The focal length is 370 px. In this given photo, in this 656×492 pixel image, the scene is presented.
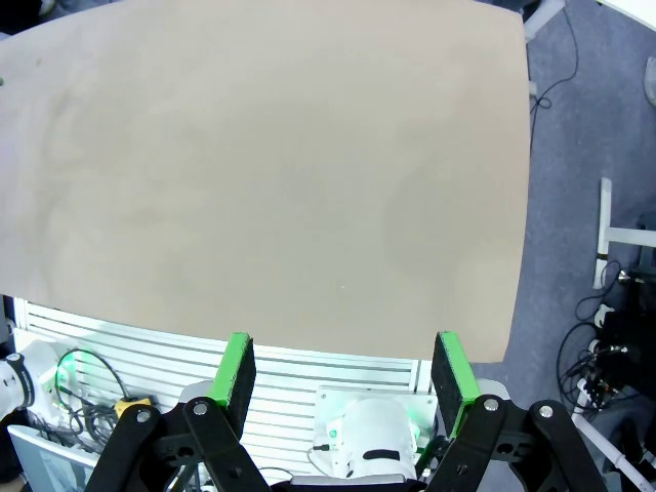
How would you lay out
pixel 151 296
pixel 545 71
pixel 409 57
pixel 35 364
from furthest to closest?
1. pixel 545 71
2. pixel 35 364
3. pixel 151 296
4. pixel 409 57

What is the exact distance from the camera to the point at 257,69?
0.520m

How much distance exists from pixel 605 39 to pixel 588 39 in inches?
5.18

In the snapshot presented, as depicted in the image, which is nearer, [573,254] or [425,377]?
[425,377]

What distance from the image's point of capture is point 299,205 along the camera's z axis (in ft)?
1.758

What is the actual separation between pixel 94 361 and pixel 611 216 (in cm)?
199.9

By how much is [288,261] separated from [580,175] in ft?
4.807

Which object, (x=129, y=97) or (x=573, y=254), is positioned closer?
(x=129, y=97)

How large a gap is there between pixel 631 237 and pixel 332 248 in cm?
133.8

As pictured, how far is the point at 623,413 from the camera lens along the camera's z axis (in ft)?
4.685

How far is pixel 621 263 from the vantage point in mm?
1377

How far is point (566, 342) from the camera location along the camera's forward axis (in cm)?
142.6

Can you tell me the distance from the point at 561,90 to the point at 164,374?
1.807 m

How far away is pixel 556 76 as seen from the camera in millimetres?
1319

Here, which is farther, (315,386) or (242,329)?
(315,386)

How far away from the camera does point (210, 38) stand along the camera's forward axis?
518mm

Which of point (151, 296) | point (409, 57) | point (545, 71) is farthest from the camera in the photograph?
point (545, 71)

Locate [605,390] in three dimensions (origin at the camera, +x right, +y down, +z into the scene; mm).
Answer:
(1329, 660, 1355)

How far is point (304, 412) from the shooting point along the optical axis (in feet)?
2.326

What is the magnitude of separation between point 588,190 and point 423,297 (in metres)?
1.348

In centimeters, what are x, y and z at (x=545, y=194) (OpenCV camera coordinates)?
(91.0, -24.8, 137.5)

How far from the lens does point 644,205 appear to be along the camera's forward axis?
1.346 metres

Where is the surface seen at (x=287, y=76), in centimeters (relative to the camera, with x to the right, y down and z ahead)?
(-6.4, -26.8, 52.0)
